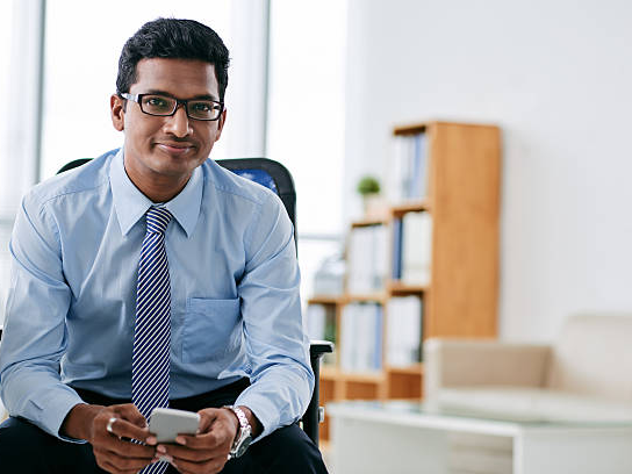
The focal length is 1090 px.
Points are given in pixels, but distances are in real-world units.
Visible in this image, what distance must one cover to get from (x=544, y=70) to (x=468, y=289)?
1.06 meters

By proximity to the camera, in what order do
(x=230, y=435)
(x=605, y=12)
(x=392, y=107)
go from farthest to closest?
1. (x=392, y=107)
2. (x=605, y=12)
3. (x=230, y=435)

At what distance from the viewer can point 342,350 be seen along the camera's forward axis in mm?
5476

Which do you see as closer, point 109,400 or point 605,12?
point 109,400

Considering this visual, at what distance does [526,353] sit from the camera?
4548 millimetres

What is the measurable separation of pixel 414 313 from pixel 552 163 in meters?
0.92

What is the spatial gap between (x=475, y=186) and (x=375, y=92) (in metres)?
1.18

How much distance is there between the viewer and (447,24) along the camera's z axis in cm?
551

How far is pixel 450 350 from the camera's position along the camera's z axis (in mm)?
4373

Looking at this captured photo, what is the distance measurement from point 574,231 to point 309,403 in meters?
2.97

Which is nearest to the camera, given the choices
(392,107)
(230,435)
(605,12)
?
(230,435)

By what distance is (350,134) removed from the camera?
613 centimetres

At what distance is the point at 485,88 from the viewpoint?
5.26 meters

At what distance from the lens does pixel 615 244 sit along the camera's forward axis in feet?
15.1

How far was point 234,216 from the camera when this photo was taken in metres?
1.93

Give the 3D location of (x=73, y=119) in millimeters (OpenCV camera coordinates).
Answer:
(-1222, -595, 5523)

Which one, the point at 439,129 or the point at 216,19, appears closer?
the point at 439,129

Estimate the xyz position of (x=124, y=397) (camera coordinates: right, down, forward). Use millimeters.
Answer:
(-325, 274, 1863)

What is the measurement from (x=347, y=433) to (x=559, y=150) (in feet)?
5.57

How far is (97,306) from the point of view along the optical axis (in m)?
1.84

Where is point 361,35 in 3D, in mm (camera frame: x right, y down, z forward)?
(257, -1128, 6124)

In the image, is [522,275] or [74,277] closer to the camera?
[74,277]

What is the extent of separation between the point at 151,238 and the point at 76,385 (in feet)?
0.94
